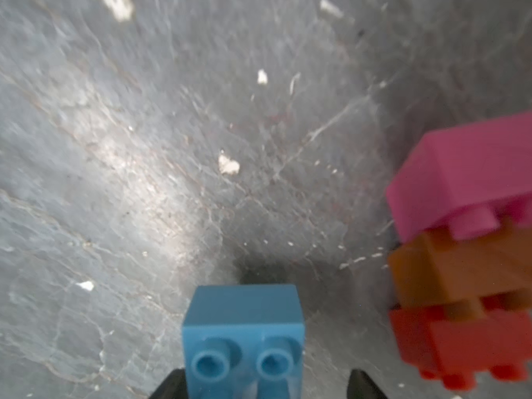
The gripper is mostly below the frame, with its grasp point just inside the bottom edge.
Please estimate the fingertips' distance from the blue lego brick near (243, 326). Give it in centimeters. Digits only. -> 4.1
